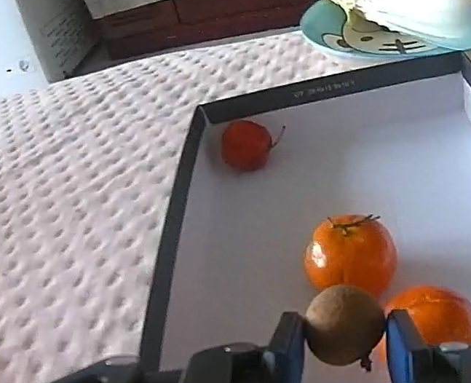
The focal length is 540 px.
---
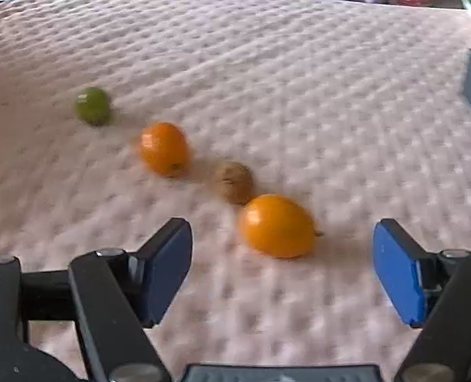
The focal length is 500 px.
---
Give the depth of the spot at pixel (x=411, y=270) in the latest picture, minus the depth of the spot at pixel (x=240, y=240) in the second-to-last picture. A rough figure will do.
-7 in
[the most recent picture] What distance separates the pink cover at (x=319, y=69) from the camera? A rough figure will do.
16 in
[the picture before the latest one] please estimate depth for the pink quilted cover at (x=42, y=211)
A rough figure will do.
15 in
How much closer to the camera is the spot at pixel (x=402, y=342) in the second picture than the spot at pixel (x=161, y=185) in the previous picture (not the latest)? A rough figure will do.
6 in
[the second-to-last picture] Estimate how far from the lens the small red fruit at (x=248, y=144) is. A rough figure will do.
13 in
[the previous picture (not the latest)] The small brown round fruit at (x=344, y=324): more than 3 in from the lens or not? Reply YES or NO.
YES
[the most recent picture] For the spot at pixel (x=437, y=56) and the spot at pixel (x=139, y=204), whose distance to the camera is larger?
The spot at pixel (x=437, y=56)
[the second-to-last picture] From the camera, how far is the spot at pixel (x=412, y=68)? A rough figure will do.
12 in
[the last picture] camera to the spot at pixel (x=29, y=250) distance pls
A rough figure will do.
10 in
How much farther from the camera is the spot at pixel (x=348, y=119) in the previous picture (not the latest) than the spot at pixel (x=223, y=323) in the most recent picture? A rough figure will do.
4 in
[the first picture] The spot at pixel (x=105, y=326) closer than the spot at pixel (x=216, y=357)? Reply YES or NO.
NO
